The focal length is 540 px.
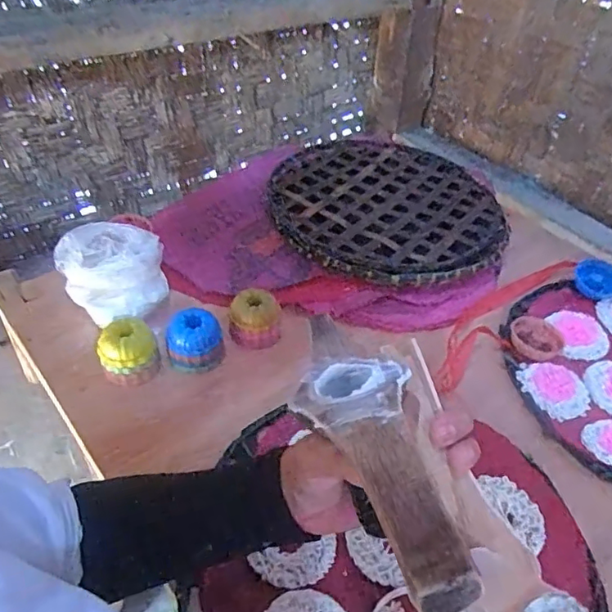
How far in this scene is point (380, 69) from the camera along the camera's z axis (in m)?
1.134

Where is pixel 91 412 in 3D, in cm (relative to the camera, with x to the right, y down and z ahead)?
(-22.7, 11.3, 57.3)

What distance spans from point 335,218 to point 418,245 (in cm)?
12.1

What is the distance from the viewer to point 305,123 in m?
1.138

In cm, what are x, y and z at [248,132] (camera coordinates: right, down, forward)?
(-11.3, -33.8, 106.2)

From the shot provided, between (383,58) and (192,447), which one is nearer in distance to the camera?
(192,447)

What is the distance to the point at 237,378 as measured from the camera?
24.57 inches

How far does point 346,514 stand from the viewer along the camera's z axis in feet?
1.133

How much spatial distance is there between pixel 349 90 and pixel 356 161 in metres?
0.333

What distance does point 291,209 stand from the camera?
0.770 meters

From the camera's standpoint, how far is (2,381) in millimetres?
880

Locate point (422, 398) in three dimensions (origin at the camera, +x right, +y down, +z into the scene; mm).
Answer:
(72, 57, 335)

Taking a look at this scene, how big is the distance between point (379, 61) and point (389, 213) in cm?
49.3

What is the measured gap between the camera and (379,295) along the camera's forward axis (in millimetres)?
696

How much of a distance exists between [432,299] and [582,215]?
0.495 meters

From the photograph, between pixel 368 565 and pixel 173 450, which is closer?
pixel 368 565

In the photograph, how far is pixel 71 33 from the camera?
75.3cm

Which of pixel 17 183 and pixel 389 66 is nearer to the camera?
pixel 17 183

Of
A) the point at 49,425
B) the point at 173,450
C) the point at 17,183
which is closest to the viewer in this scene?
the point at 173,450

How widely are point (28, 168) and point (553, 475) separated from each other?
0.863 m

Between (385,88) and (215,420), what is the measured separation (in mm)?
877

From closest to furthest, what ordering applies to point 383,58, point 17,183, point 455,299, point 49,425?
point 455,299 → point 17,183 → point 49,425 → point 383,58

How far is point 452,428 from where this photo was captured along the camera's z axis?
1.057 feet
